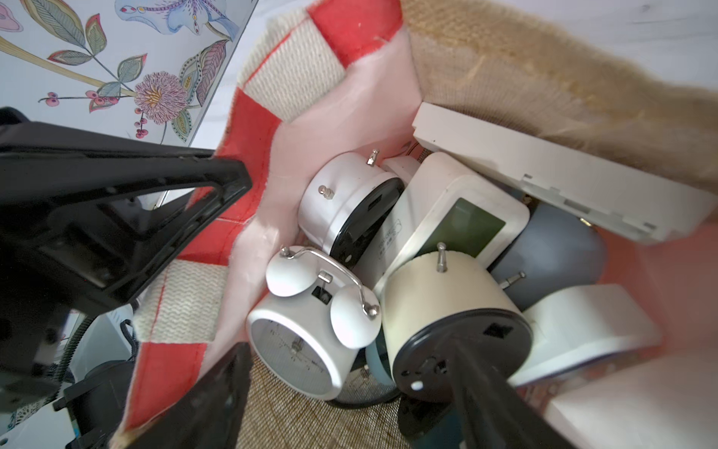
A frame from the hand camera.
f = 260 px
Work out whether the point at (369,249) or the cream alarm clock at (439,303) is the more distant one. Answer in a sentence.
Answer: From the camera's viewpoint, the farther of the point at (369,249) and the cream alarm clock at (439,303) is the point at (369,249).
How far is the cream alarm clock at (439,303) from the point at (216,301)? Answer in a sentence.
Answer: Measured point to point, the cream alarm clock at (439,303) and the point at (216,301) are 12.3 cm apart.
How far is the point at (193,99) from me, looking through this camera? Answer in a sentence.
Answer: The point at (193,99) sits 51.2 cm from the camera.
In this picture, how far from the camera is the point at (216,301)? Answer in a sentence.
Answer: The depth of the point at (216,301) is 14.4 cm.
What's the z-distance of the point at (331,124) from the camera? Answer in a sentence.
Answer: The z-distance from the camera to the point at (331,124) is 15.2 cm.
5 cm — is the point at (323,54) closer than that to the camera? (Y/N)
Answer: N
